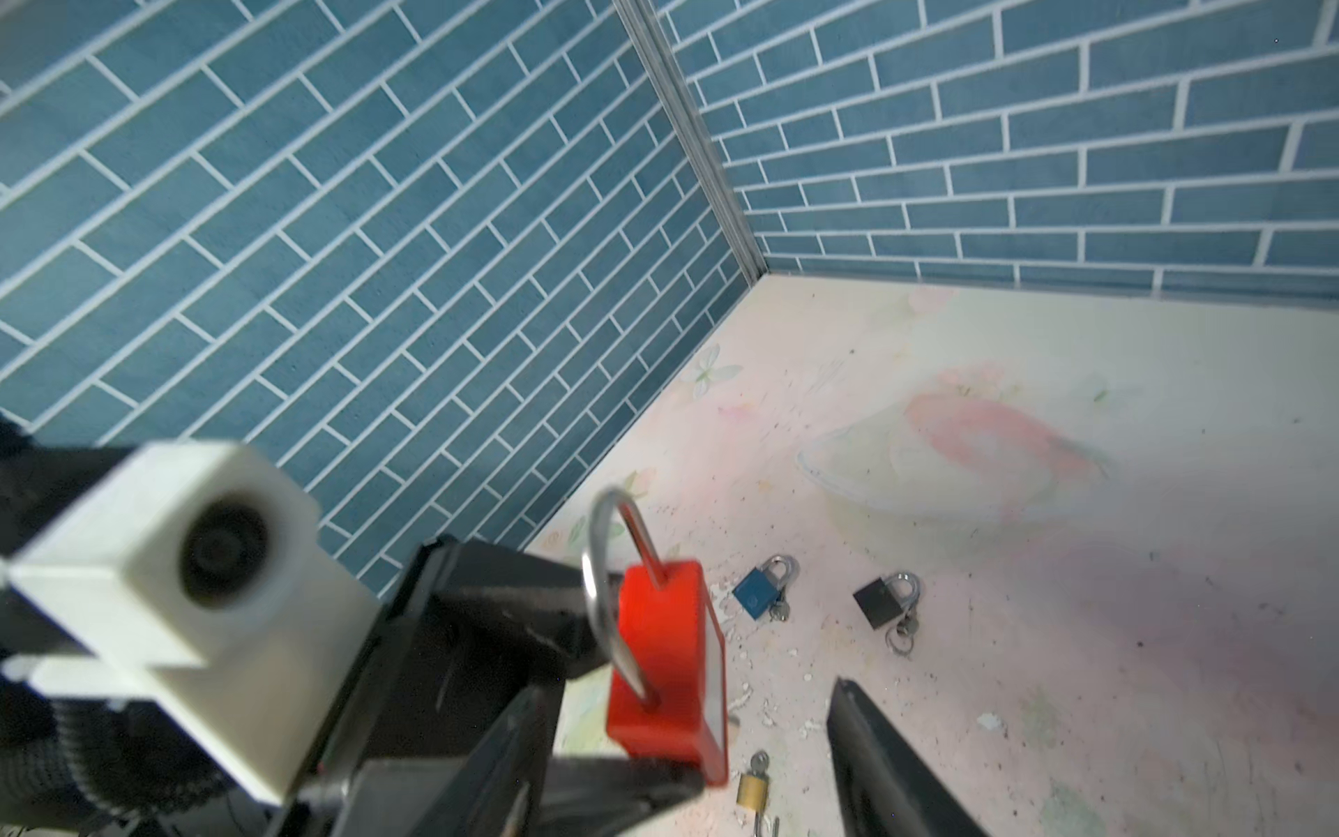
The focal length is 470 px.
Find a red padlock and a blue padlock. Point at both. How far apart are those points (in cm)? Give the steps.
Red padlock: pixel (662, 646), depth ≈ 10.6 cm
Blue padlock: pixel (760, 594), depth ≈ 45.7 cm
Gap in the image plane ≈ 12.7 cm
Depth gap = 45.7 - 10.6 = 35.1 cm
Distance = sqrt(gap in the image plane^2 + depth gap^2) = sqrt(12.7^2 + 35.1^2) = 37.3 cm
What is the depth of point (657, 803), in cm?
10.9
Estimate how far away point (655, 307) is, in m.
0.812
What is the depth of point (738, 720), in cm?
40.9
